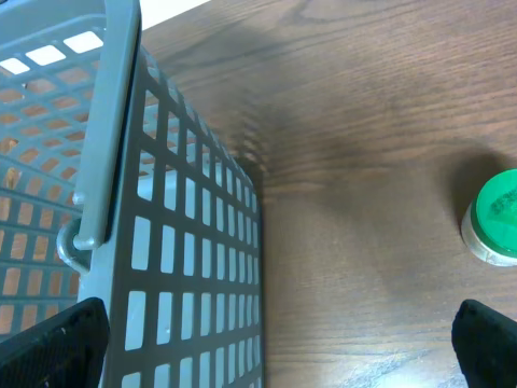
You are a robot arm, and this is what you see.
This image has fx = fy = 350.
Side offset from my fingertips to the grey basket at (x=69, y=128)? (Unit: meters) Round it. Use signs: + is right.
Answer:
-0.20
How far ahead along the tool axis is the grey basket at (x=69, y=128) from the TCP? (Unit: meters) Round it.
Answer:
0.25
